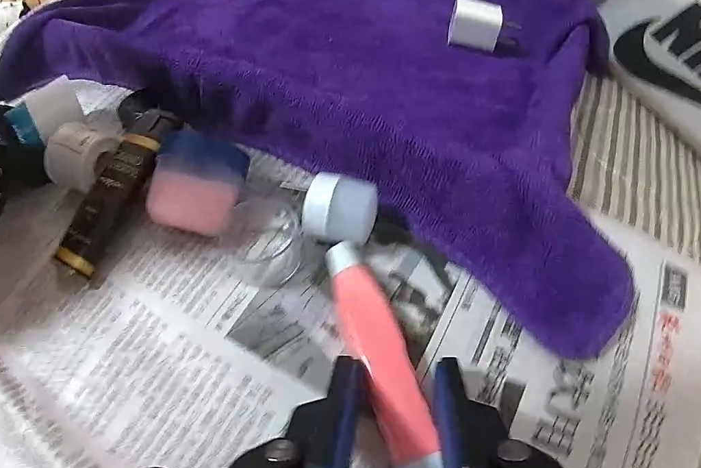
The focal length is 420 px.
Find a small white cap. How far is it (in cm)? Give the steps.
Location: (339, 206)
Edge pixels: (304, 201), (376, 216)
Size in pixels = √((376 − 304)² + (216 − 201)²) = 74 px
Physical size ≈ 2.5 cm
Distance = focal length × physical size ÷ size in pixels = 420 × 2.5 ÷ 74 = 14.2 cm
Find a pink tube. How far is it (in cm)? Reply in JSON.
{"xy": [366, 321], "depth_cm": 12.6}
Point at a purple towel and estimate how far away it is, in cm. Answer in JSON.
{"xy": [328, 66], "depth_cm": 20.7}
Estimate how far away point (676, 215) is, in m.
0.191
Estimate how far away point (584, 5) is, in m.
0.221
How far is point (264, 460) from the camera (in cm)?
7.2
